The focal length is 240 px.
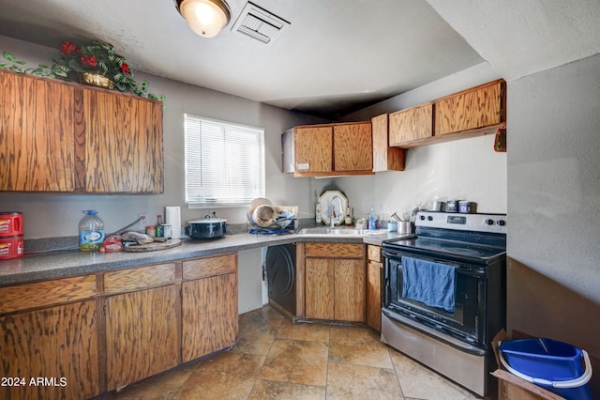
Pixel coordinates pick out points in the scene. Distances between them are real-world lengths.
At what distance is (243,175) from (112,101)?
1.39 meters

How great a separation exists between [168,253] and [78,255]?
609 mm

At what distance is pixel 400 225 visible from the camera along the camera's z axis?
8.73 ft

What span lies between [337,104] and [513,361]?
9.40ft

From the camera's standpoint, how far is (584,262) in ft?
4.51

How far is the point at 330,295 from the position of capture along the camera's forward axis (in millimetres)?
2504

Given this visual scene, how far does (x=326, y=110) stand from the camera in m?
3.37

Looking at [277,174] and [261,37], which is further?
[277,174]

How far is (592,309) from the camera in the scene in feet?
4.45

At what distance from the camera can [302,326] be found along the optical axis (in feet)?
8.35

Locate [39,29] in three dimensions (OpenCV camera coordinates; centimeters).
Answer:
(-179, -117, 169)

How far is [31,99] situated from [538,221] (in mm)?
3318

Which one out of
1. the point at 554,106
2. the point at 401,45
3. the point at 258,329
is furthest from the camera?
the point at 258,329

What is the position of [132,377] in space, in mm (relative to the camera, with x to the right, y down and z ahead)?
(-1140, 1210, 1666)

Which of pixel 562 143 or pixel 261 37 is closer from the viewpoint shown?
pixel 562 143

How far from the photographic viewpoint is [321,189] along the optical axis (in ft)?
11.7

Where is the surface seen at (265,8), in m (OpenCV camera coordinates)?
(-0.21, -1.17, 1.50)

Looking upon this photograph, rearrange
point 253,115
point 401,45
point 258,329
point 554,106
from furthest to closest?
point 253,115, point 258,329, point 401,45, point 554,106

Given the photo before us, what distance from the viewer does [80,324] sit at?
1.50 m

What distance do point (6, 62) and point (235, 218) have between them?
2118 millimetres

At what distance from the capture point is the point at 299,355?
2.08 metres

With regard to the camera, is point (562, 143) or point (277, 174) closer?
point (562, 143)

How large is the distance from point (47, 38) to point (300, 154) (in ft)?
7.50
